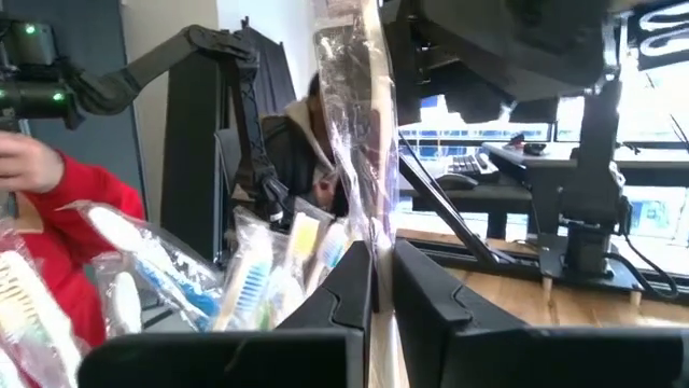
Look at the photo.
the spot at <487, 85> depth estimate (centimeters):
17.7
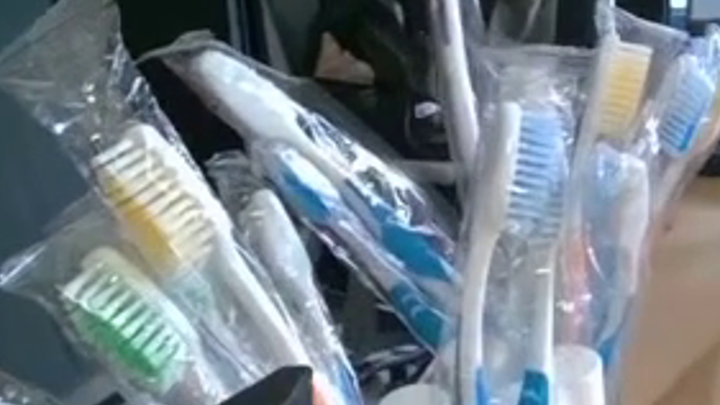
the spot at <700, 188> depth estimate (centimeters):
61.4
